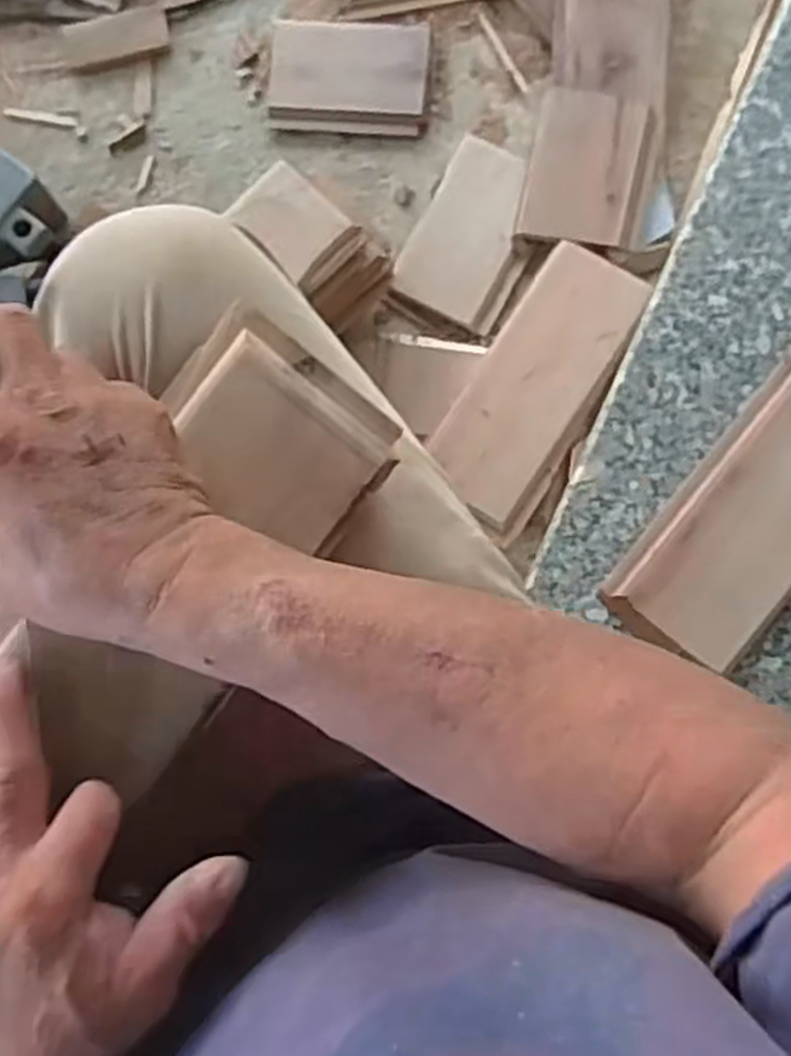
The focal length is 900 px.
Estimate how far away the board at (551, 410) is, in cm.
72.2
